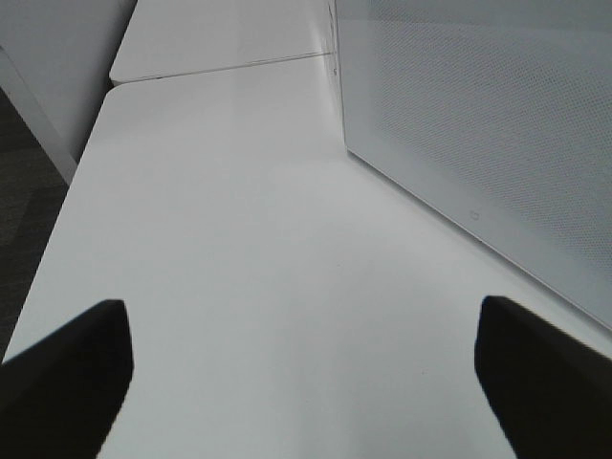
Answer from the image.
> From where the camera is, is pixel [39, 346] the more distant one compared to pixel [369, 108]?
[A] Yes
[B] No
B
> From where the camera is, is pixel [403, 40] the more distant one compared to pixel [610, 100]?
[A] No
[B] Yes
B
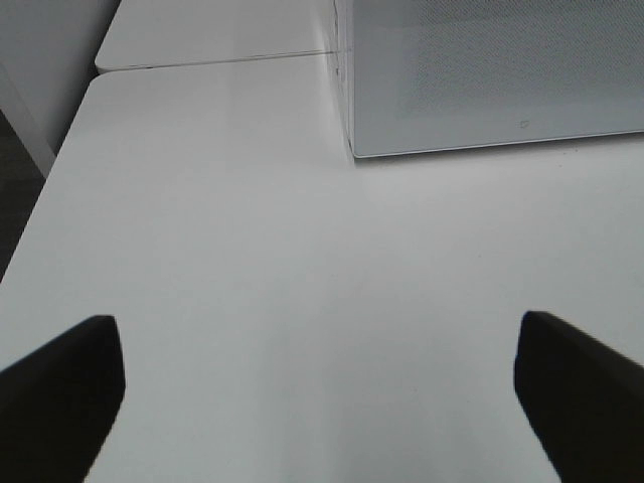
> From where the camera is, is pixel [273, 356] the more distant one compared to pixel [119, 203]?
[A] Yes
[B] No
B
> From where the camera is, is pixel [476, 112] the more distant one compared to pixel [453, 26]?
[A] Yes
[B] No
A
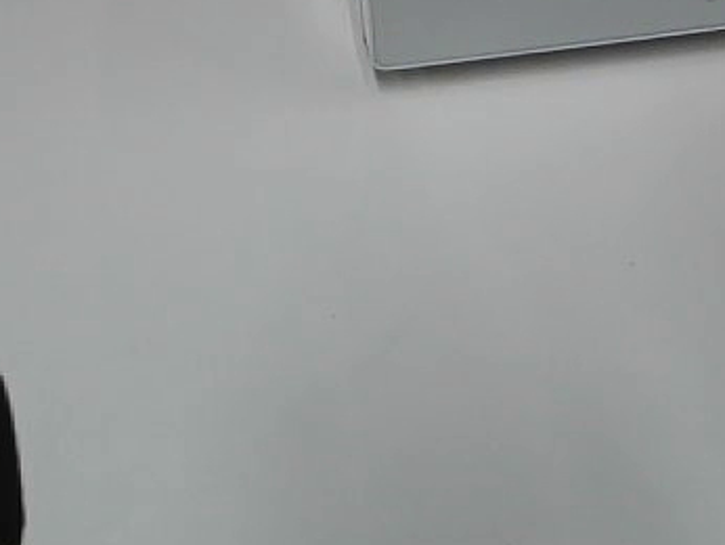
> From where the camera is, is pixel [520, 464] the more distant one compared to pixel [445, 219]?
[A] Yes
[B] No
B
> From where the camera is, is pixel [677, 529] the more distant one compared to pixel [179, 15]?
[A] Yes
[B] No
B
